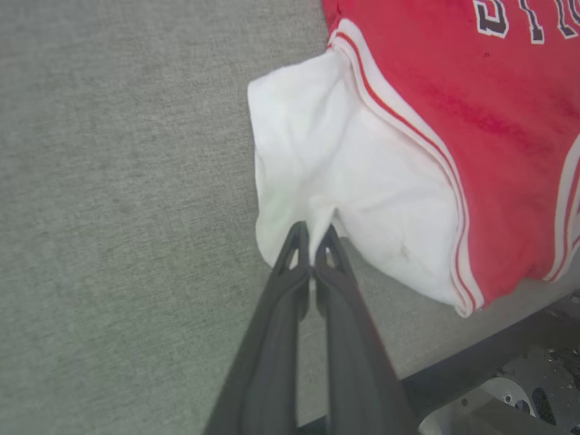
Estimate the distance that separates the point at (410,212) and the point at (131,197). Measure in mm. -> 129 mm
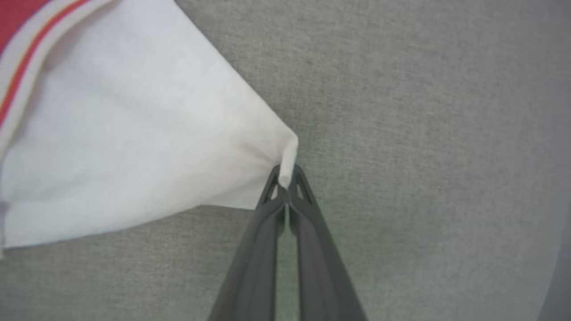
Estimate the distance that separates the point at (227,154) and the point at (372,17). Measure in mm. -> 108 mm
